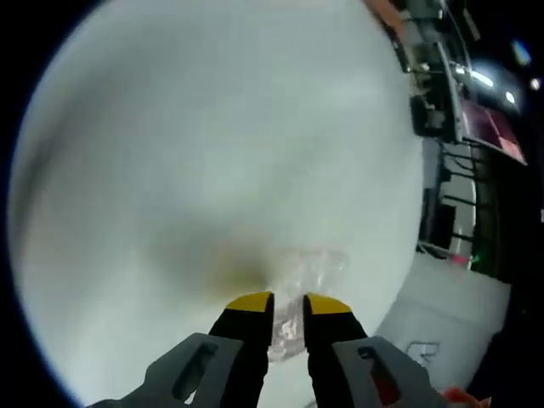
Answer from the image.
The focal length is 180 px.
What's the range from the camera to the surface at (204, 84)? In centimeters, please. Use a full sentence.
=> The surface at (204, 84) has a depth from the camera of 6.8 centimetres.
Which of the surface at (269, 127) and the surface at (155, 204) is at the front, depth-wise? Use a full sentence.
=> In this photo, of the surface at (269, 127) and the surface at (155, 204), the one closer to the camera is the surface at (155, 204).
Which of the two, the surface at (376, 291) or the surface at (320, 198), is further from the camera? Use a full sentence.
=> Of the surface at (376, 291) and the surface at (320, 198), the more distant from the viewpoint is the surface at (376, 291).
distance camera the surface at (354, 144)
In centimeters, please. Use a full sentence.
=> In this image, the depth of the surface at (354, 144) is roughly 15.7 centimetres.
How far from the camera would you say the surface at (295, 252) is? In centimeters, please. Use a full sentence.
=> From where the picture was taken, the surface at (295, 252) is about 13.6 centimetres away.
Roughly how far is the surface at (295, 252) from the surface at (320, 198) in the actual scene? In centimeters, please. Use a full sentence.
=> The vector from the surface at (295, 252) to the surface at (320, 198) has a length of 4.7 centimetres.
